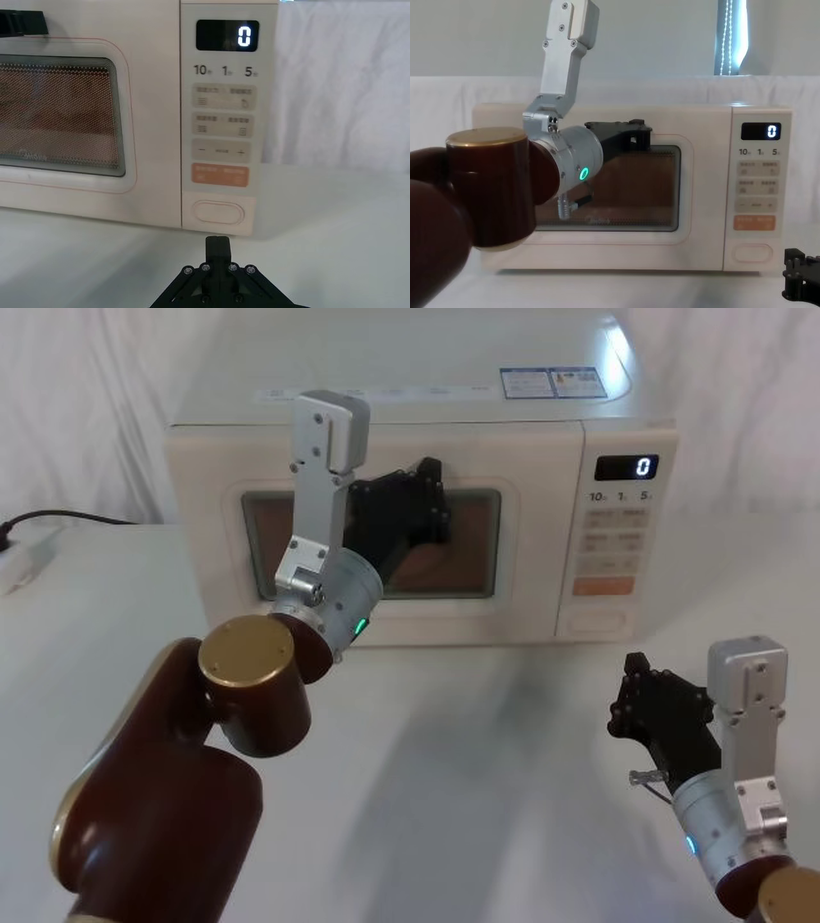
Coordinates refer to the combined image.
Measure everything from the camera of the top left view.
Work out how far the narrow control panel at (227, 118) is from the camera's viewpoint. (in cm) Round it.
24 cm.

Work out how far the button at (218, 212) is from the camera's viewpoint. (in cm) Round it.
28 cm.

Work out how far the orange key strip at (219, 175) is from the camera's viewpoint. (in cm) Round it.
26 cm.

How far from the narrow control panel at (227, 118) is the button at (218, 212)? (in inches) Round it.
Around 4 in, point to point.

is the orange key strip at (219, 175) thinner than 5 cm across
yes

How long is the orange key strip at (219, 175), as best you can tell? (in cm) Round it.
6 cm, roughly.

